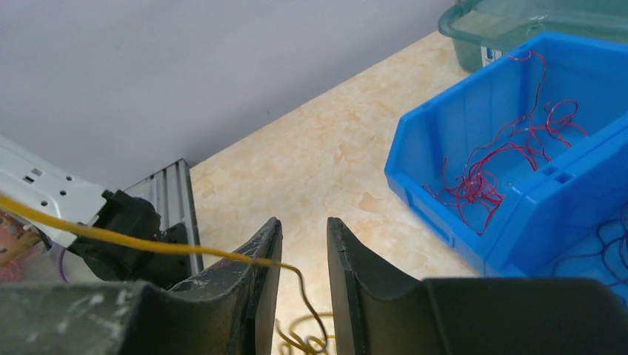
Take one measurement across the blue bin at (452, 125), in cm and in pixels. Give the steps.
Real span ≈ 25.8 cm
Edge pixels: (441, 238), (569, 35)
Span in the image = √((569 - 441)² + (238 - 35)²) = 240 px
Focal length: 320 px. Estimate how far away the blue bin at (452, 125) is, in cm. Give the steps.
Depth = focal length · real span / span in the image = 320 · 25.8 / 240 = 34.4 cm
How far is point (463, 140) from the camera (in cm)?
38.9
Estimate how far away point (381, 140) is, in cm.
50.6
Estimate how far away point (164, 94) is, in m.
0.61
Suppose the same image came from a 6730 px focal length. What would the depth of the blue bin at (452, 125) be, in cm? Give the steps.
Depth = focal length · real span / span in the image = 6730 · 25.8 / 240 = 723.5 cm
